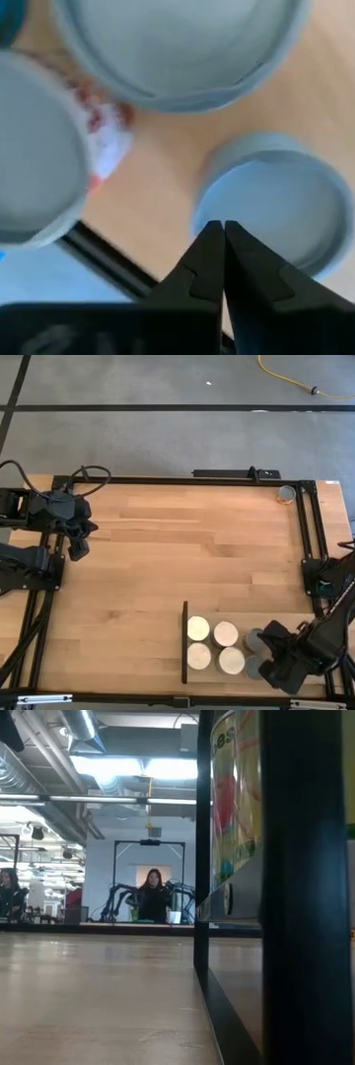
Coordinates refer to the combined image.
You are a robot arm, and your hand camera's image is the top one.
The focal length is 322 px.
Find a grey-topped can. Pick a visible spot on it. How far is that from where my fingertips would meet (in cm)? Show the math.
Where the fingertips would meet: at (226, 232), depth ≈ 10.9 cm
Grey-topped can: at (274, 198), depth ≈ 15.1 cm
Ahead = object depth - fingertip depth = 15.1 - 10.9 = 4.2 cm
Right of the fingertips ≈ 2.7 cm
Down from the fingertips ≈ -0.8 cm
Total distance = √(ahead² + right² + down²) = √(4.2² + 2.7² + (-0.8)²) = 5.1 cm
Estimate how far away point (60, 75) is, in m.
0.096
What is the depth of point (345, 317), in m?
0.037
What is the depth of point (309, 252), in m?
0.157
